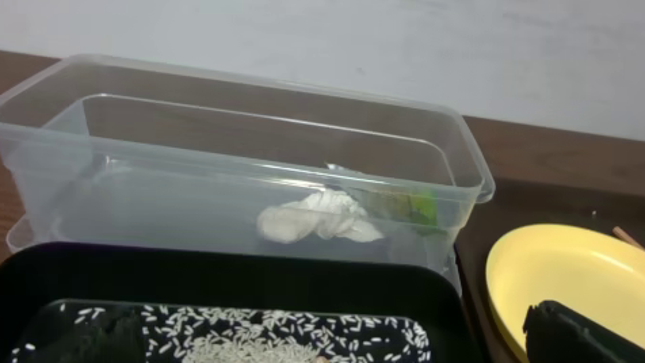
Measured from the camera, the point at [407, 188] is 26 centimeters away.
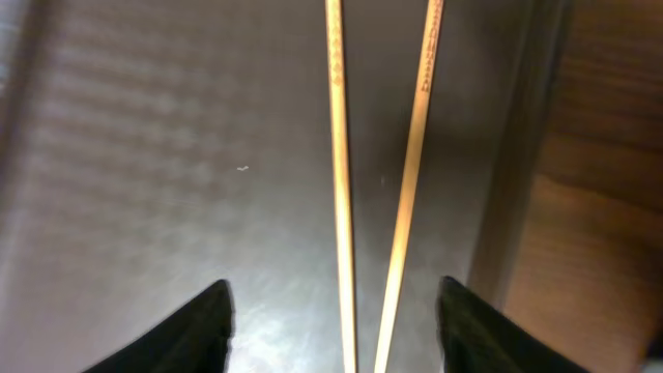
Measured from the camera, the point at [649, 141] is 17 centimeters away.
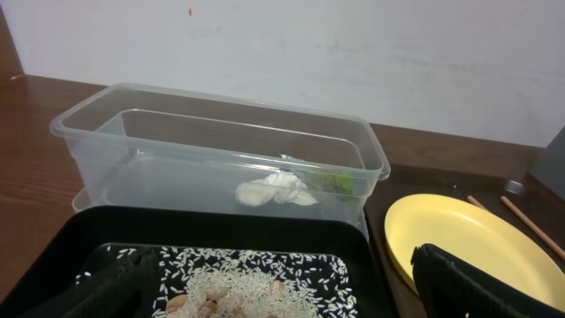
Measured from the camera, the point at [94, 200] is 29 centimeters away.
